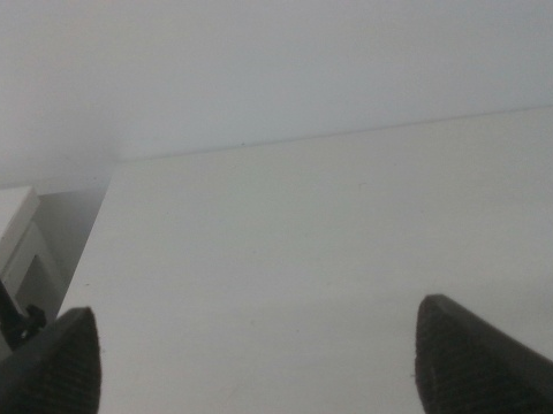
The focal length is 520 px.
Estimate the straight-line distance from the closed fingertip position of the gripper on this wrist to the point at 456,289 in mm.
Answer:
321

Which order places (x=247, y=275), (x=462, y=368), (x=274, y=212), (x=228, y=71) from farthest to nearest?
(x=228, y=71), (x=274, y=212), (x=247, y=275), (x=462, y=368)

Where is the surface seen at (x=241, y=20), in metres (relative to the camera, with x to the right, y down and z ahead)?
(-0.039, -0.205, 0.571)

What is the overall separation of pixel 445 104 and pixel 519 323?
0.343 metres

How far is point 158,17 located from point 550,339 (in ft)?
1.562

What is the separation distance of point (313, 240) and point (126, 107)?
300 millimetres

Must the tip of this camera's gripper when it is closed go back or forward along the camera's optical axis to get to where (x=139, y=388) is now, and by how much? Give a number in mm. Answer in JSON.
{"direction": "forward", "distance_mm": 246}

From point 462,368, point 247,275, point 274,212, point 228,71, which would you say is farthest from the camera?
point 228,71

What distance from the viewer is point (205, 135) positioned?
0.644 m

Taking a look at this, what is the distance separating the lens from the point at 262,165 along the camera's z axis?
0.620 m

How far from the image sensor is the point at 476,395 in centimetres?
9.3

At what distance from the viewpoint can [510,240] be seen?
445 mm

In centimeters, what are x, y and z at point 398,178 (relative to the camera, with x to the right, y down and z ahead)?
(12.6, -2.9, 55.0)

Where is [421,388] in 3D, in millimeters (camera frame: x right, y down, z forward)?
(32, 40, 117)

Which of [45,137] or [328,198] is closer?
[328,198]

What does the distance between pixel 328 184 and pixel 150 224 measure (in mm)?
193

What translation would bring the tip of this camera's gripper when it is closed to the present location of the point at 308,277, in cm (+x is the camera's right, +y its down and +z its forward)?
(2.8, 3.0, 31.7)

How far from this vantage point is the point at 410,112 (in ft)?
2.117

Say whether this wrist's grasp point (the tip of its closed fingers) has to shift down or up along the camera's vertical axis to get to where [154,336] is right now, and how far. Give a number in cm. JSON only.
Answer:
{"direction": "down", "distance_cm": 7.2}

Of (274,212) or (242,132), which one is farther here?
(242,132)

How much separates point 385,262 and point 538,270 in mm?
113

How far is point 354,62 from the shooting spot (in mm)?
606

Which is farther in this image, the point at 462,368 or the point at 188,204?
the point at 188,204

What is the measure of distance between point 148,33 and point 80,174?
208mm

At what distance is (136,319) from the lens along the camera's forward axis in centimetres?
42.3

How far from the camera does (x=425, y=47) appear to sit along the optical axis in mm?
604

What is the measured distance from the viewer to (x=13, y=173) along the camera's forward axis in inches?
25.99
